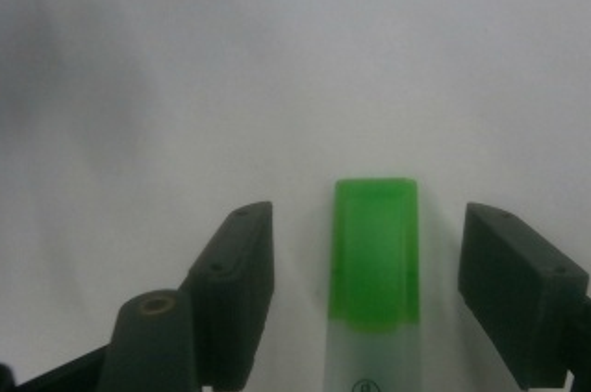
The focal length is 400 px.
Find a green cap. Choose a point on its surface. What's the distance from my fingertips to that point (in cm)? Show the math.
Where the fingertips would meet: pixel (362, 226), depth ~ 11.2 cm
Green cap: pixel (373, 294), depth ~ 10.9 cm
Ahead = object depth - fingertip depth = 10.9 - 11.2 = -0.3 cm
Right of the fingertips ~ 0.3 cm
Down from the fingertips ~ 1.8 cm
Total distance = sqrt(ahead**2 + right**2 + down**2) = sqrt((-0.3)**2 + 0.3**2 + 1.8**2) = 1.8 cm
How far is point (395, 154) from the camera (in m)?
0.133
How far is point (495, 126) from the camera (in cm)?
13.0
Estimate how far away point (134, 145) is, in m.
0.152
